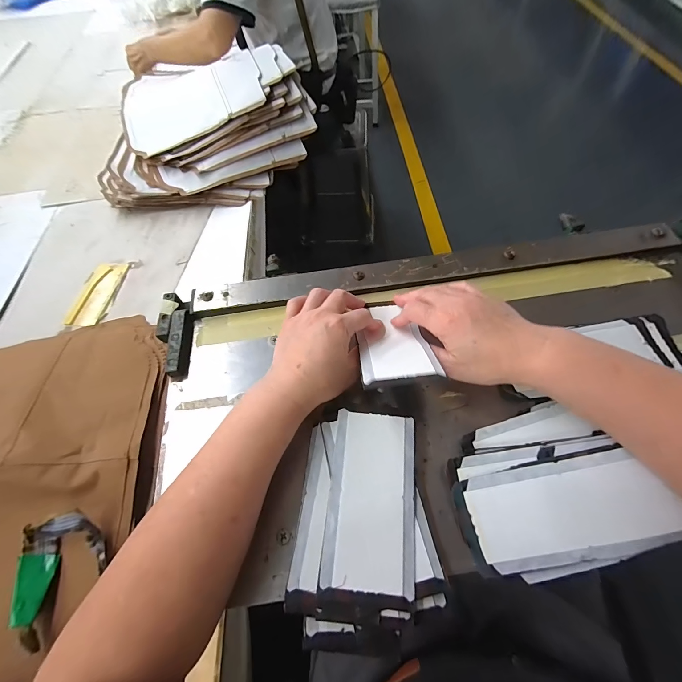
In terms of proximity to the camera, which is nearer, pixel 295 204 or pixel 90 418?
pixel 90 418

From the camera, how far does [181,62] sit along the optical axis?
887 mm

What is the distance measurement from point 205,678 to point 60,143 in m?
1.323

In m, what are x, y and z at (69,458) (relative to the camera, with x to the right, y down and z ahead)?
(-0.321, 0.138, 0.370)

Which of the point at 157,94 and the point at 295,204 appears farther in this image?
the point at 295,204

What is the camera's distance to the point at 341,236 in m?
2.020

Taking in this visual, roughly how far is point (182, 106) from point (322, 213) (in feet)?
4.112

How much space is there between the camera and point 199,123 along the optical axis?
69.4cm

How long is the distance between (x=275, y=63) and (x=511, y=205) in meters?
1.615

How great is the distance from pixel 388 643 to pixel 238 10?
1.259 metres

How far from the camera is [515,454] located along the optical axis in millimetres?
273

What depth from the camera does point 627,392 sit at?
0.231 metres

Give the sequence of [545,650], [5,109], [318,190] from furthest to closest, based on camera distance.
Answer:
[318,190]
[5,109]
[545,650]

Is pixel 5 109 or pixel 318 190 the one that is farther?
pixel 318 190

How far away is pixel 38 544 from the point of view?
33.8cm

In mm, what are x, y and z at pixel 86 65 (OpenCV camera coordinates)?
(-878, -947, 1117)

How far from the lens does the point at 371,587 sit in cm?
23.1

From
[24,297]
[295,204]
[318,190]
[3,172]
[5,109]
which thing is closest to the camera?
[24,297]

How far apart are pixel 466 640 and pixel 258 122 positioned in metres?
0.911

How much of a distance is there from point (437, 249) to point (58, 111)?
4.944 feet

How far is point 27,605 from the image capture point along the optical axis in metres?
0.312

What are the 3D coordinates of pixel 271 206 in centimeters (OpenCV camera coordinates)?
(-32.4, -61.7, 149.2)

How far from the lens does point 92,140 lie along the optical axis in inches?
38.72
